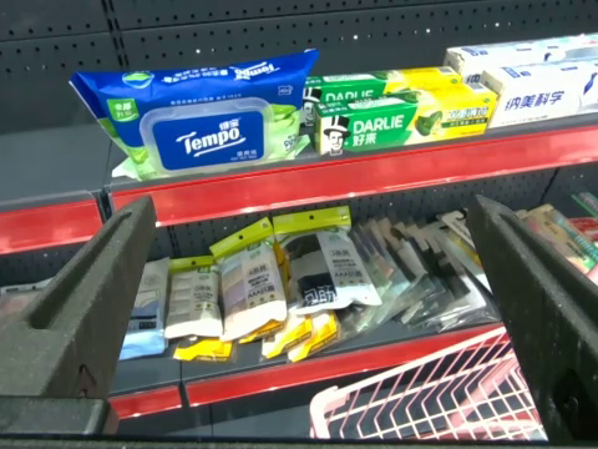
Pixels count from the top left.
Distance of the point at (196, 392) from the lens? 77.6 centimetres
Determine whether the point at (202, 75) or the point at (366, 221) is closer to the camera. the point at (202, 75)
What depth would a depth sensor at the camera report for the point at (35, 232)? 39.5 centimetres
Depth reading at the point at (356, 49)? 67.2 centimetres
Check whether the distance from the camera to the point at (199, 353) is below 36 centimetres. no
